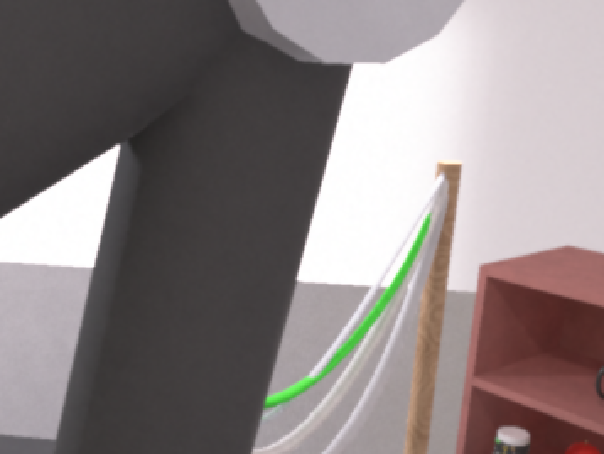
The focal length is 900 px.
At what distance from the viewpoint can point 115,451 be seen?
0.983 feet

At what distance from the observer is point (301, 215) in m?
0.311

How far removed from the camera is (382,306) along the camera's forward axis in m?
0.818

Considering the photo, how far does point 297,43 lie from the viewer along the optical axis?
273 millimetres

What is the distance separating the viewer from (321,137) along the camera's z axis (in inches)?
12.14

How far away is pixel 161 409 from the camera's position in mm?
298

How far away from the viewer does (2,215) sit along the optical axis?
273 mm
